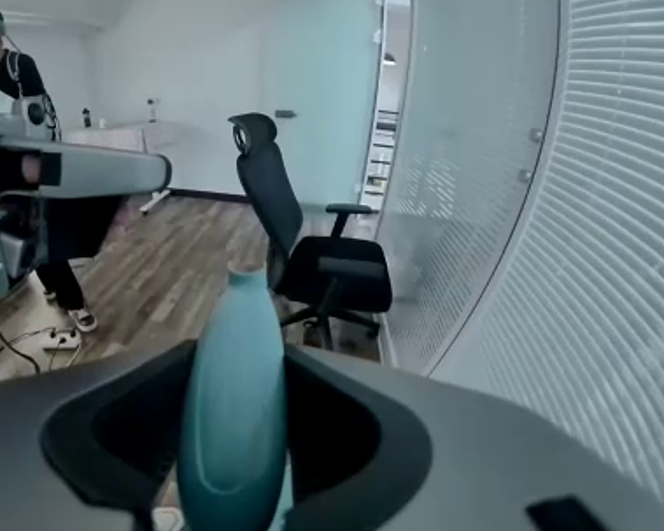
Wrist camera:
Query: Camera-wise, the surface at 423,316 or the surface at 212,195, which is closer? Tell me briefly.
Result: Looks like the surface at 423,316.
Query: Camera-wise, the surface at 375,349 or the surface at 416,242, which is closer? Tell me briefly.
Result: Looks like the surface at 416,242.
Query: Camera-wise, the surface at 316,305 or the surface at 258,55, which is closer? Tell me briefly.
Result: Looks like the surface at 316,305.
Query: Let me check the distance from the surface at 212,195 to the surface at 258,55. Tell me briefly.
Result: Around 1.64 m.
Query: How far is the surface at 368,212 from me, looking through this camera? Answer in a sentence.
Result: It's about 1.47 m away.
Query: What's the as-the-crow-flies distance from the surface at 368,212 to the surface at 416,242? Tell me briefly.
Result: ~0.31 m
